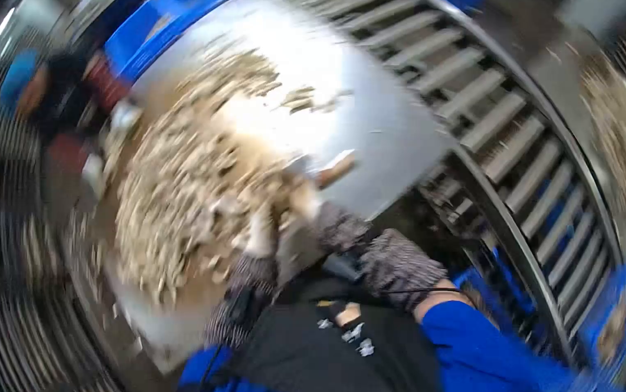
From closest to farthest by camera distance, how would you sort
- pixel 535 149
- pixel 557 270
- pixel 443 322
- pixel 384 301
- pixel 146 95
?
pixel 443 322, pixel 384 301, pixel 557 270, pixel 535 149, pixel 146 95

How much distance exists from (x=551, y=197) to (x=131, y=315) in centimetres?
164.4

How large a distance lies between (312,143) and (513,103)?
2.604 feet

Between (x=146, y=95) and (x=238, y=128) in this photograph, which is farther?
(x=146, y=95)

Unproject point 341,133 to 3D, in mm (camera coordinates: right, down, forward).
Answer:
(82, -181, 714)

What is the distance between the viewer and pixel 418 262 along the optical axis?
362mm

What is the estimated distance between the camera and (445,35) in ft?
2.475

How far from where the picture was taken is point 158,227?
684 mm

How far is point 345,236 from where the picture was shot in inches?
16.71

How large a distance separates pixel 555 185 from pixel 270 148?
3.426ft

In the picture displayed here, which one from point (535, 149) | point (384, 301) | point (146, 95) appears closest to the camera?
point (384, 301)

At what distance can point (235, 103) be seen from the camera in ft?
2.452

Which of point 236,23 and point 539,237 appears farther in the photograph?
point 236,23

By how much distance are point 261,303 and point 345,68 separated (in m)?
0.739

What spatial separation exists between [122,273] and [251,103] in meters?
0.764

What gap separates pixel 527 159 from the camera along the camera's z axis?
2.142 feet

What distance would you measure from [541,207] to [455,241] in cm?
52.3

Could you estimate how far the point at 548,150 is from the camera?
2.040ft

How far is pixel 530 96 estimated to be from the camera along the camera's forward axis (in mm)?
659

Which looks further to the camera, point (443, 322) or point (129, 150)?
point (129, 150)

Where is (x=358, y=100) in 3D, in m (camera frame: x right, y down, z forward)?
(0.135, -0.295, 0.728)

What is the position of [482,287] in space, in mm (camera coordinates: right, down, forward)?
(894, 476, 1042)

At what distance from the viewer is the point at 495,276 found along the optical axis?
3.040ft
